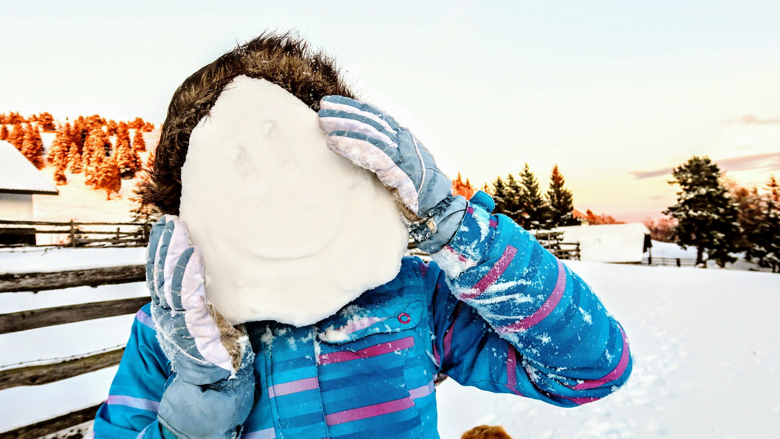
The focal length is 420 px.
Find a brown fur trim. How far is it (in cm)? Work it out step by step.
Location: (211, 82)
Edges: (136, 191), (308, 46)
Apparent size = sqrt((308 - 136)**2 + (191 - 46)**2) = 225 px
Real size ~ 29.4 cm
Depth = focal length * real size / apparent size = 420 * 29.4 / 225 = 54.9 cm
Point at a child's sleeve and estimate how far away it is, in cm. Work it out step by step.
Location: (519, 316)
Edges: (443, 247), (608, 394)
Apparent size = sqrt((608 - 443)**2 + (394 - 247)**2) = 221 px
Real size ~ 27.5 cm
Depth = focal length * real size / apparent size = 420 * 27.5 / 221 = 52.3 cm
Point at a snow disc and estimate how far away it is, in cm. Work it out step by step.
Location: (283, 211)
Edges: (215, 104), (342, 305)
Apparent size = sqrt((342 - 215)**2 + (305 - 104)**2) = 238 px
Real size ~ 28.5 cm
Depth = focal length * real size / apparent size = 420 * 28.5 / 238 = 50.3 cm
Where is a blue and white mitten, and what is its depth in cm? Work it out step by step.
Location: (395, 166)
Edges: (329, 96), (454, 233)
Apparent size = sqrt((454 - 329)**2 + (233 - 96)**2) = 185 px
Real size ~ 21.6 cm
Depth = focal length * real size / apparent size = 420 * 21.6 / 185 = 49.0 cm
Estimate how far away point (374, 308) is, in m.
0.542
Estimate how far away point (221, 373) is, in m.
0.472
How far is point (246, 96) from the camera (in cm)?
52.4
